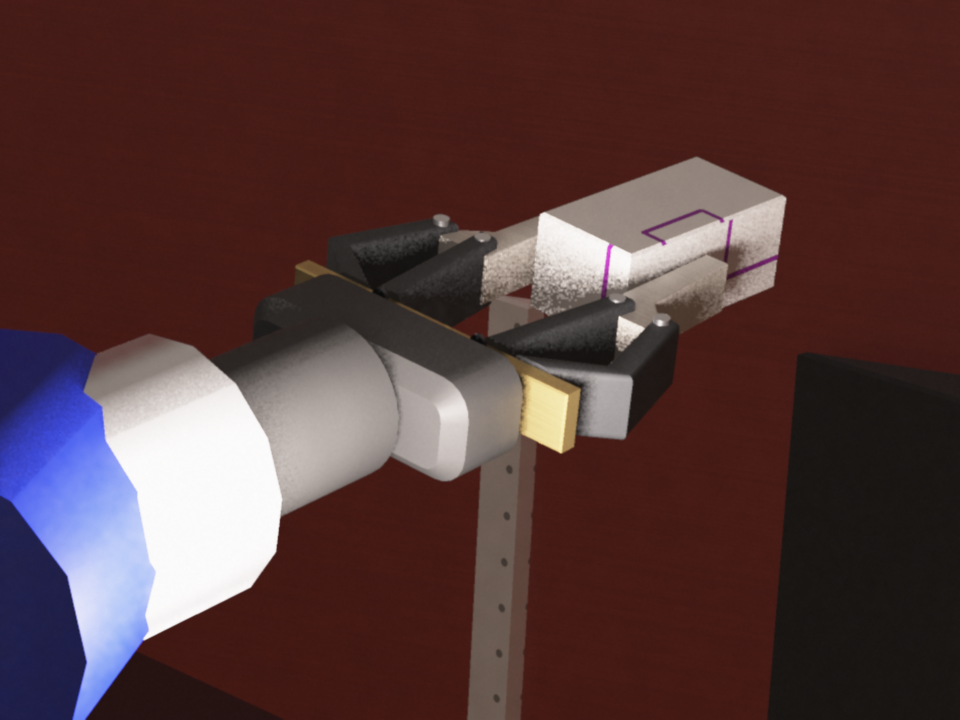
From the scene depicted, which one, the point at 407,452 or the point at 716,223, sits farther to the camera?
the point at 716,223

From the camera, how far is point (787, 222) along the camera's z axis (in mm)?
3143

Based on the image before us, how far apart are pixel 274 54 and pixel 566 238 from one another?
244.5 cm

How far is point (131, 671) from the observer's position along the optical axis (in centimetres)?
136.5

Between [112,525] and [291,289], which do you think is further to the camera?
[291,289]

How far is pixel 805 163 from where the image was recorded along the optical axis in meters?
3.121

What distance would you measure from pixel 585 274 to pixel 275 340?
12.1 centimetres

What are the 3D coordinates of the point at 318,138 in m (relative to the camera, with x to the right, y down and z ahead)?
(-0.168, -0.230, 3.297)

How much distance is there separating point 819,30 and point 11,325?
976 mm

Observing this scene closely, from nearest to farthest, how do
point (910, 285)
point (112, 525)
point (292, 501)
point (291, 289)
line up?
1. point (112, 525)
2. point (292, 501)
3. point (291, 289)
4. point (910, 285)

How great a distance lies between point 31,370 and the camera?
2.360 ft

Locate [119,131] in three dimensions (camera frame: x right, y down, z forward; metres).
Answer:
(-0.383, -0.243, 3.375)

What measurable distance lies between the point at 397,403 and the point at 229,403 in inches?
2.60

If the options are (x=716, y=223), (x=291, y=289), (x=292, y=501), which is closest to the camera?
(x=292, y=501)

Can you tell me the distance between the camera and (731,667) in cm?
328.7

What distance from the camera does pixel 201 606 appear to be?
746 millimetres

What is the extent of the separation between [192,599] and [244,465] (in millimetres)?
33

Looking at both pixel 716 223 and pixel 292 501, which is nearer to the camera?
pixel 292 501

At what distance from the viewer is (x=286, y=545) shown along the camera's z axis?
3.434 m

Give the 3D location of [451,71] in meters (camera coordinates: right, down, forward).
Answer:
(-0.029, -0.293, 3.226)

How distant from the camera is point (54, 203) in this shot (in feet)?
11.237

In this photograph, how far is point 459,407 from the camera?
784 millimetres

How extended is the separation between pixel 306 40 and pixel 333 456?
2528 millimetres
